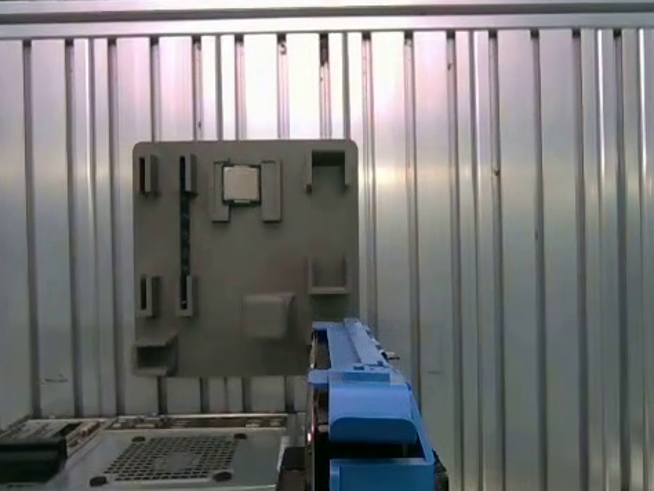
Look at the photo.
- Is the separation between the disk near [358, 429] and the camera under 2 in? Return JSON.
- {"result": false}
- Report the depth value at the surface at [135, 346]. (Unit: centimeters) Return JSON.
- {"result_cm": 46.4}
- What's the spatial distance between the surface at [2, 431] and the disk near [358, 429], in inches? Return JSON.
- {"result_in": 18.6}
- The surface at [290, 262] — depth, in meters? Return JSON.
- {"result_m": 0.505}
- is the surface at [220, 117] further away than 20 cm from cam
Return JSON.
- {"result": true}
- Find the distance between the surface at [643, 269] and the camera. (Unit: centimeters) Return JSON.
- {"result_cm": 52.2}
